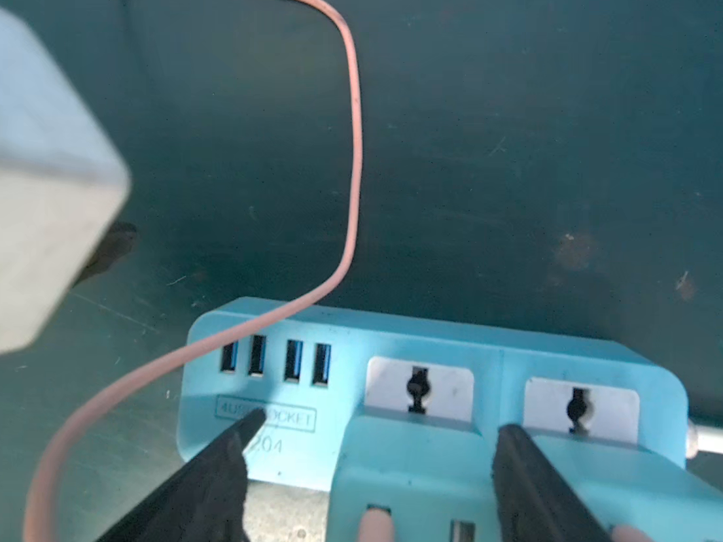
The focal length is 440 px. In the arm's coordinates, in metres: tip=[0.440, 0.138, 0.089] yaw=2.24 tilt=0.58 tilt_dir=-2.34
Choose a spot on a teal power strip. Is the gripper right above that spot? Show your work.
Teal power strip: at (387, 397)
Where the gripper would land: (367, 437)
Offset right in the image ≈ 0.004 m
Offset up in the image ≈ 0.000 m
Image right, in the arm's axes = (cos(yaw), sin(yaw)) = (cos(2.24), sin(2.24)) = (-0.620, 0.784)
Image up, in the arm's axes = (-sin(yaw), cos(yaw)) = (-0.784, -0.620)
Move = offset right × image right + offset up × image up = 0.004 × (-0.620, 0.784) + 0.000 × (-0.784, -0.620) = (-0.002, 0.003) m
New position = tip + move = (0.440, 0.138) + (-0.002, 0.003) = (0.438, 0.141) m
Distance to move = √((-0.002)² + 0.003²) = 0.004 m
Lined up (within 0.02 m)? 0.004 < 0.02, so yes
